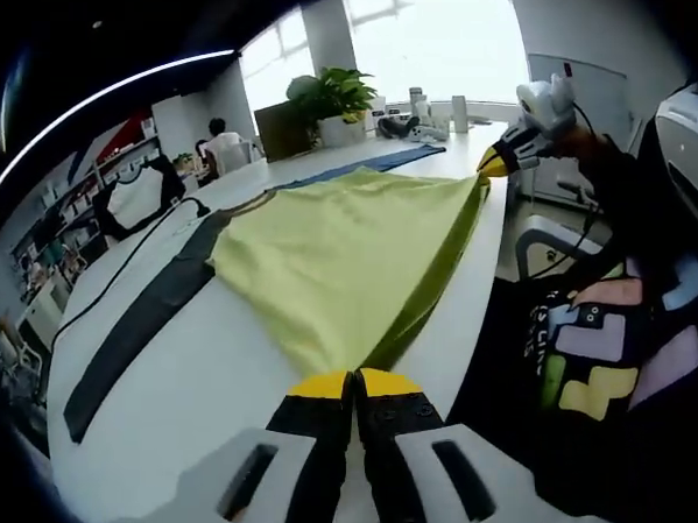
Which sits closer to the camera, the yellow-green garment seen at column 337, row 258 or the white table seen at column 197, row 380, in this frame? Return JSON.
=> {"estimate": "white table"}
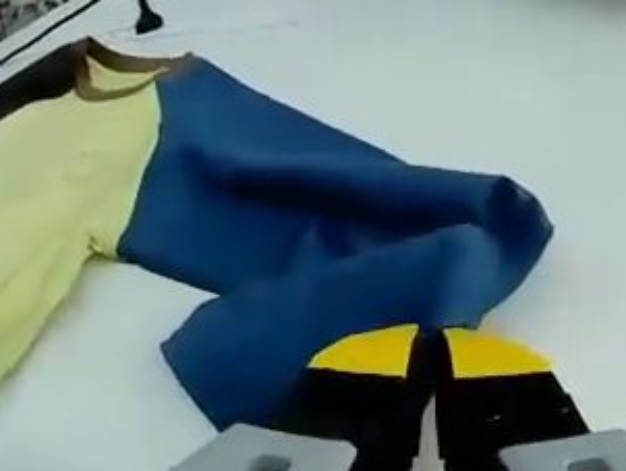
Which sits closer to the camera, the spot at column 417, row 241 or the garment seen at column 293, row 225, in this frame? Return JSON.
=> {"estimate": "spot at column 417, row 241"}
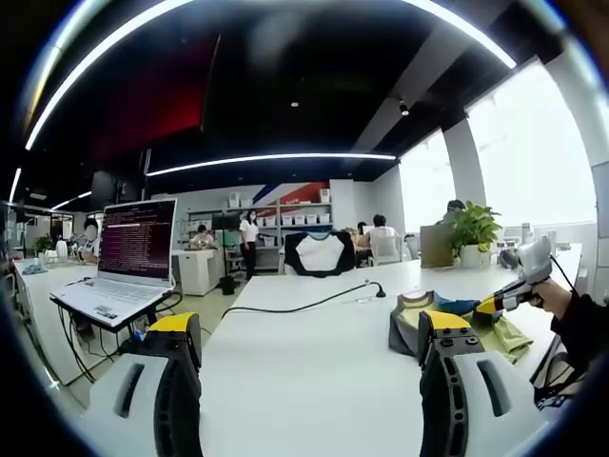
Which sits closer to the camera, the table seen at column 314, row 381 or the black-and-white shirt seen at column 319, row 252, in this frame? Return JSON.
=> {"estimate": "table"}
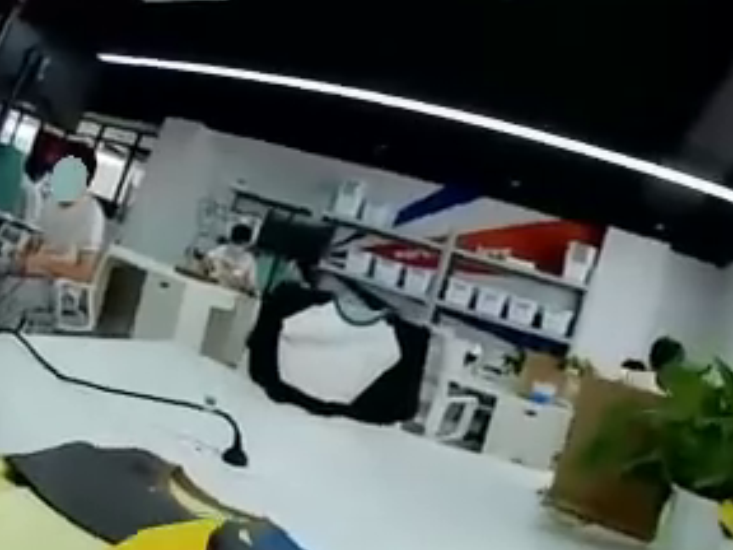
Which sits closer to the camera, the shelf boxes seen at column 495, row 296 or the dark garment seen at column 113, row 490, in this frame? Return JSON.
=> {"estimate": "dark garment"}
